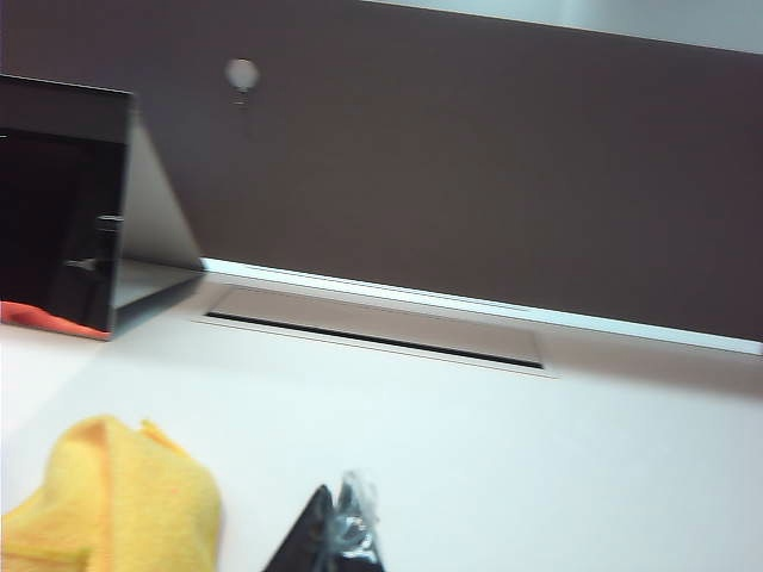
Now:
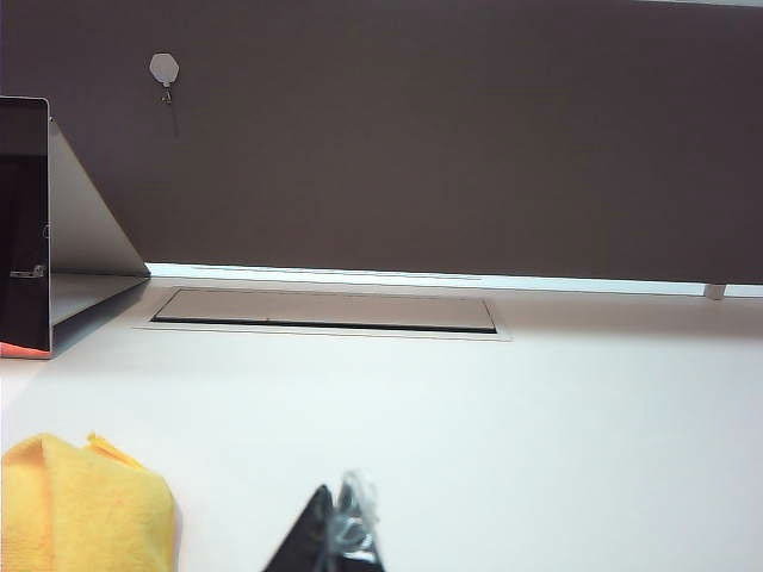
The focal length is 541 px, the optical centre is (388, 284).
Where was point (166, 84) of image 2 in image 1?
[243, 89]
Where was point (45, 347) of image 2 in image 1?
[106, 328]
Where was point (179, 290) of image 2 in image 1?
[233, 288]
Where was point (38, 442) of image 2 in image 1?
[100, 423]
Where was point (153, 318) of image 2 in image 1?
[207, 313]
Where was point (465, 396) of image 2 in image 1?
[510, 429]
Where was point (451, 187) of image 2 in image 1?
[511, 216]
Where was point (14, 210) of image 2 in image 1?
[95, 195]
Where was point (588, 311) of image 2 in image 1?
[640, 357]
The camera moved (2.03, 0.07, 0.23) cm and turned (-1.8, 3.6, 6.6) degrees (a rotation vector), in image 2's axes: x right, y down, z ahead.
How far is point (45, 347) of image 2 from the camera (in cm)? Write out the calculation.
Same point in image 1: (106, 328)
Lens distortion: small
With the camera's turn undone = (106, 328) rotated by (1.8, -3.6, -6.6) degrees = (69, 347)
Parallax in x = 69 - 45 = 24 px
Pixels from centre = 69 - 388 = -319 px
Depth = (focal length * move right - pixels from centre * move ahead) / parallax = (541 * 2.03 - (-319) * 0.23) / 24 = (1098.23 - (-73.37)) / 24 = 1171.6 / 24 = 48.8 cm
